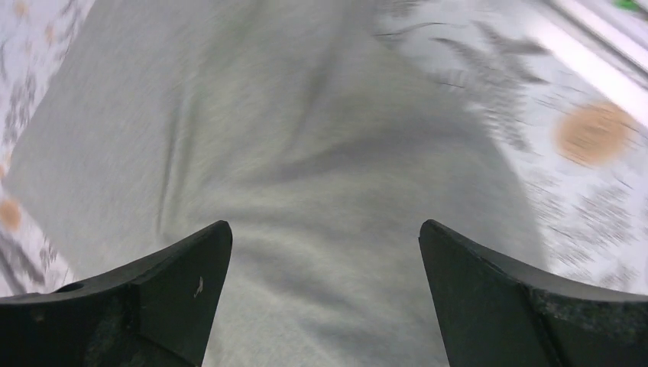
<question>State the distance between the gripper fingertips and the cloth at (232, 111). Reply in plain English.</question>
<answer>I'd put it at 19 centimetres.</answer>
